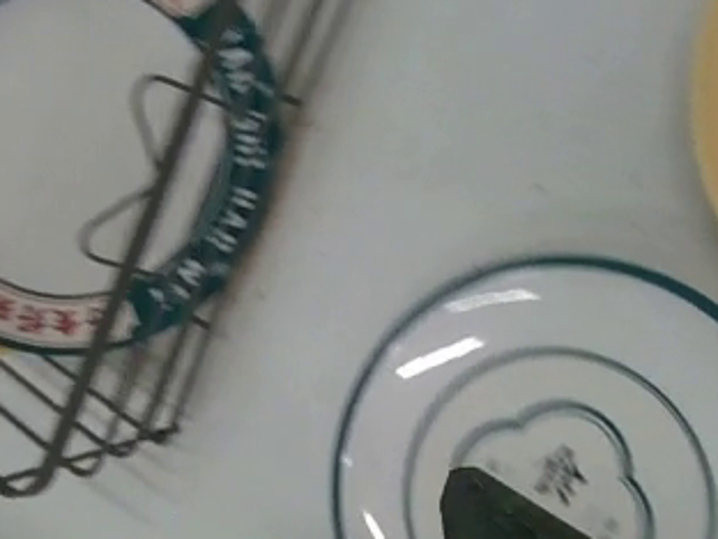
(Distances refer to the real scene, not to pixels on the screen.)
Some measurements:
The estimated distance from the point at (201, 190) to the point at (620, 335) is 189 mm.
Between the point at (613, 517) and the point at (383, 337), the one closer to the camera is the point at (613, 517).
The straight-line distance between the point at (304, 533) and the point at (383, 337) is 96 mm.
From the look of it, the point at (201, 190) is 414 mm from the camera.
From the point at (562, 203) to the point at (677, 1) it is 82 mm.
